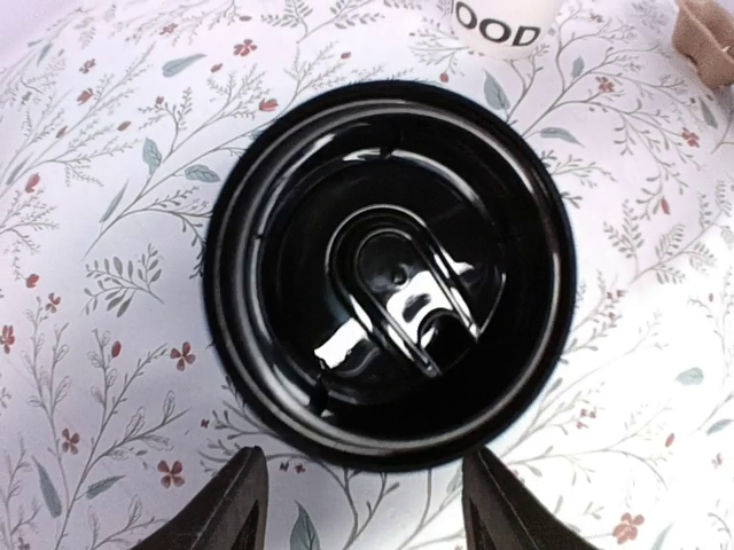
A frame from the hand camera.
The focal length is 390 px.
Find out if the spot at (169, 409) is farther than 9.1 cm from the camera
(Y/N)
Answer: Y.
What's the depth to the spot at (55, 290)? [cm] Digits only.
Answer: 17.1
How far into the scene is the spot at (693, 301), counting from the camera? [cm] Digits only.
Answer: 16.3
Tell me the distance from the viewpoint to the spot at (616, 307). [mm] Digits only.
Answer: 164
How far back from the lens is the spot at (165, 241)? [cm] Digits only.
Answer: 17.8
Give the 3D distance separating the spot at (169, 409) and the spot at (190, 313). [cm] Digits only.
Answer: 4.5
